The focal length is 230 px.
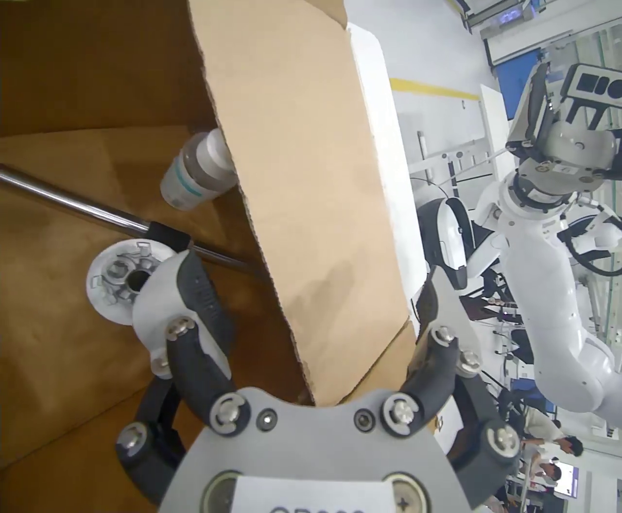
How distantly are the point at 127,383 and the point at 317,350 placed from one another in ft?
0.599

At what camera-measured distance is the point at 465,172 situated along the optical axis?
2.511 meters

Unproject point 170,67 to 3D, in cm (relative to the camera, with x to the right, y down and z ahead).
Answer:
(-9.7, -12.6, 14.5)

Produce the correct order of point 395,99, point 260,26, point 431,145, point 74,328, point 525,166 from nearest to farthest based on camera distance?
point 260,26 → point 74,328 → point 525,166 → point 395,99 → point 431,145

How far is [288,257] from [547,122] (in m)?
0.260

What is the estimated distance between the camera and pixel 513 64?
3.744 meters

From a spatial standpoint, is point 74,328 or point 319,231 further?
point 74,328

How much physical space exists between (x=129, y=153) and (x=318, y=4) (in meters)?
0.191

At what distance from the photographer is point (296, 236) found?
12.2 centimetres

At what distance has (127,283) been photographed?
15.4cm

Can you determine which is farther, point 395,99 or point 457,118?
point 457,118

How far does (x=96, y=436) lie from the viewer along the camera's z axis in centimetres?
14.7

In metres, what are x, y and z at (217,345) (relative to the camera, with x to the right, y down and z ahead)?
(-0.039, 0.035, 0.092)

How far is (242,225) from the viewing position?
26.8cm

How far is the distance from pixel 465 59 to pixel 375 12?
2.379 meters

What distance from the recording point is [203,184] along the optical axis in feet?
0.522

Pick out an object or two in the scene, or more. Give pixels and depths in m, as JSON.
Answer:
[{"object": "white cap", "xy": [215, 150], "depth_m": 0.137}, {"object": "metal rod", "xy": [87, 203], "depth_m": 0.175}, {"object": "cardboard wall", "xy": [302, 170], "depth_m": 0.127}]

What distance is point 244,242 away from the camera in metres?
0.269
